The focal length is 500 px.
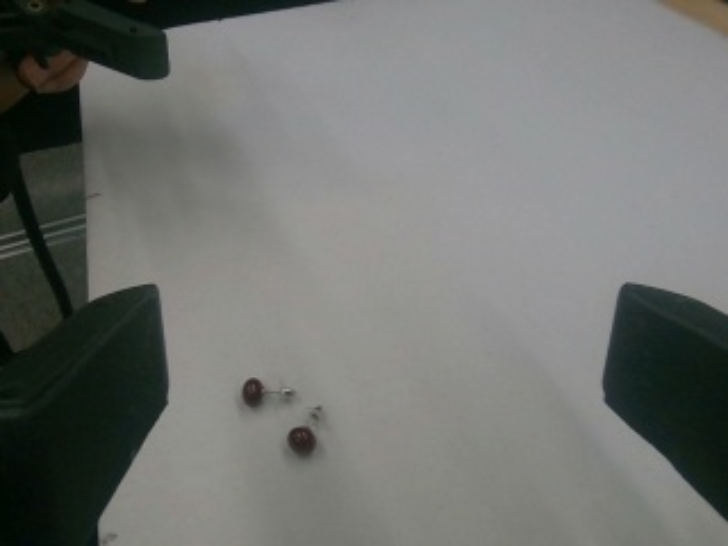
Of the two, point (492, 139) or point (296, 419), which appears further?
point (492, 139)

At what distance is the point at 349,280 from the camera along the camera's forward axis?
24.9cm

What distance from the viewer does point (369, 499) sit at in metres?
0.182

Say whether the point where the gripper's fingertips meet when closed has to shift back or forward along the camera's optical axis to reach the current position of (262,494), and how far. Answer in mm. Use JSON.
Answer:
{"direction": "forward", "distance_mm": 69}

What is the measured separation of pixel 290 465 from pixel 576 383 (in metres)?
0.124

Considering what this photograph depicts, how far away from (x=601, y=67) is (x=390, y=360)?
313 millimetres

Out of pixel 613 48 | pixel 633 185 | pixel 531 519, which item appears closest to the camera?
pixel 531 519

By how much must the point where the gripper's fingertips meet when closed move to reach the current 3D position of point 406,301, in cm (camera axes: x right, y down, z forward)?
(1.9, 0.7, 12.9)

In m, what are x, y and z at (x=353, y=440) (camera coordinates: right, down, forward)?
(-0.004, 0.066, 0.196)

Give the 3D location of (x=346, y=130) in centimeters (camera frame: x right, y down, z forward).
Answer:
(-1.2, -9.6, 33.4)

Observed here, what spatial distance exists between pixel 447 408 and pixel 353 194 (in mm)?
139

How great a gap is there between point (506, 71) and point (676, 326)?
355 millimetres

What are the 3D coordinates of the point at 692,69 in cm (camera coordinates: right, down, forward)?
(24.8, -15.4, 38.8)

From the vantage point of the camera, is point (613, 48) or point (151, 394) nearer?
point (151, 394)

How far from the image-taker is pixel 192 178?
30.0cm

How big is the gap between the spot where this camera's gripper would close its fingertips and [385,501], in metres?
0.104

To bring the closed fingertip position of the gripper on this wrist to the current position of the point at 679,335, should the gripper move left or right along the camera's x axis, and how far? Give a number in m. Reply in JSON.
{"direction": "right", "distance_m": 0.047}

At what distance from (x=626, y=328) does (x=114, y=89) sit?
396mm

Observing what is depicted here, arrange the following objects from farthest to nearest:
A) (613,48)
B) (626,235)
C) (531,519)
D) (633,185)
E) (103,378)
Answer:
(613,48) > (633,185) > (626,235) > (531,519) > (103,378)

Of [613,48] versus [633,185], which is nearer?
[633,185]

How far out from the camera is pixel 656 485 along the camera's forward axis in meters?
0.188

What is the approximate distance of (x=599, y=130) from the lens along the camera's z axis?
0.336 metres

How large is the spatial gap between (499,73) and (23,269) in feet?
3.731

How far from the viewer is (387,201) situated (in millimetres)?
289

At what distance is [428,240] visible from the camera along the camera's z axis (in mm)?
268

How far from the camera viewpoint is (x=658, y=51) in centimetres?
40.9

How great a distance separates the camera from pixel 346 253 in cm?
26.1
